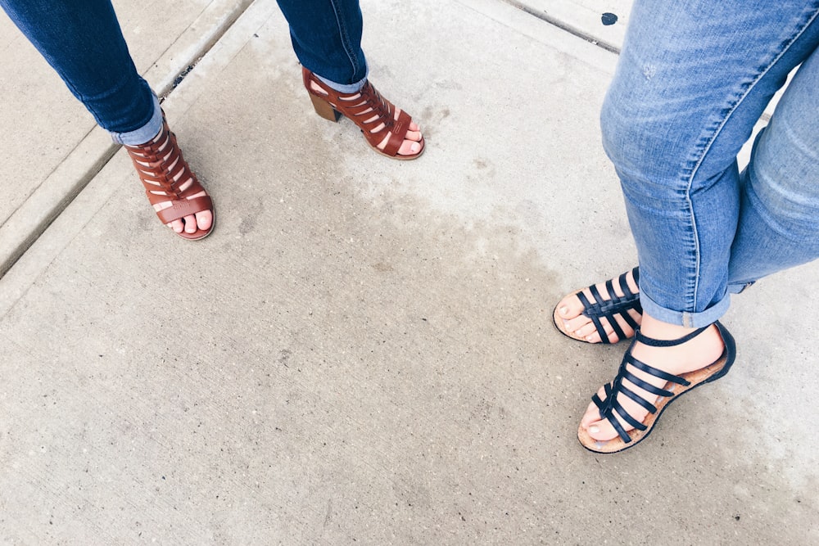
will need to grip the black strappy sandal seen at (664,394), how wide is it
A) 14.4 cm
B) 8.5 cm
B
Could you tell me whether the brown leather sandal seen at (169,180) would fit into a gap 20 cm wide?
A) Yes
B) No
A
